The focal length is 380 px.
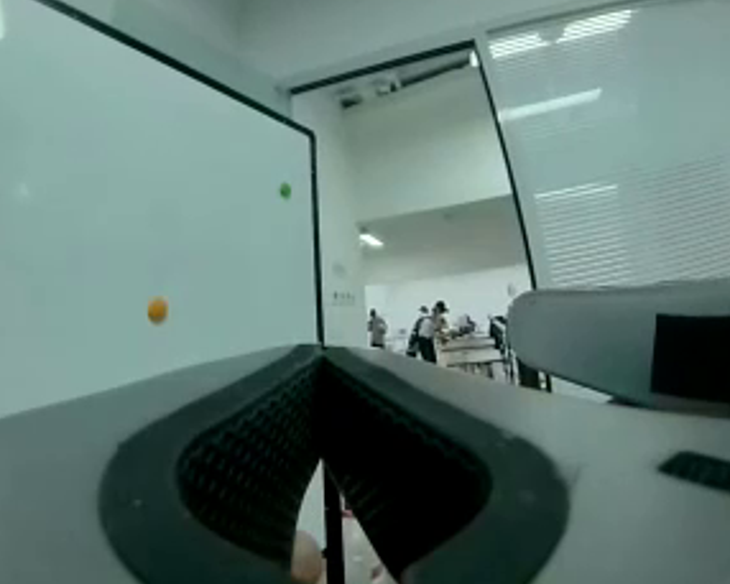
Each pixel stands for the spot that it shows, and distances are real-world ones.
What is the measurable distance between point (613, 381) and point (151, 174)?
22.22 inches

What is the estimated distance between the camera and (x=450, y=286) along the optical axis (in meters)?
3.485

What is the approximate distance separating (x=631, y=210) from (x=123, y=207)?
4.897 feet

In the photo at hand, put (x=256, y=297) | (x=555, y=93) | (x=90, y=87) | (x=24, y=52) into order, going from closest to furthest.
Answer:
(x=24, y=52) < (x=90, y=87) < (x=256, y=297) < (x=555, y=93)

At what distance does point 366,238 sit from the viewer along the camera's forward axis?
3685 mm

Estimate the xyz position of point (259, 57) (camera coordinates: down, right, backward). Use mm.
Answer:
(-1150, -524, -1617)

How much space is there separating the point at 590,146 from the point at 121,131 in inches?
57.28

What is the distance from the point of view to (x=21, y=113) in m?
0.318

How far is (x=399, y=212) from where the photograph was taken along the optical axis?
331.8 cm

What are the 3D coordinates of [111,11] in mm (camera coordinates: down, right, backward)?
(-866, -838, -858)

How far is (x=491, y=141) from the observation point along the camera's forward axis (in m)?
3.036

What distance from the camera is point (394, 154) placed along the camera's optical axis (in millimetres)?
3318

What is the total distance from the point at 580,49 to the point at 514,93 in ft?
1.111

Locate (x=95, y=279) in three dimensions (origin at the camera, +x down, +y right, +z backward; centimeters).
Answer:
(0.3, -32.9, -42.1)

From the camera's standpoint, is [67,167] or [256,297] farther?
[256,297]

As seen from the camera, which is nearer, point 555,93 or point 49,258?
point 49,258

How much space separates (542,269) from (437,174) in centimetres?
212.0

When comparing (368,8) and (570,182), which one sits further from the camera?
(368,8)

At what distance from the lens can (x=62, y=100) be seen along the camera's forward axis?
0.359 m

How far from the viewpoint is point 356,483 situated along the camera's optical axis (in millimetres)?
106

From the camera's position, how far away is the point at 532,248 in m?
1.310

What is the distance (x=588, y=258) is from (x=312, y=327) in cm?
100.7

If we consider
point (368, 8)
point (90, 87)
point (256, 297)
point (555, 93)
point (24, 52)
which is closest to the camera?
point (24, 52)
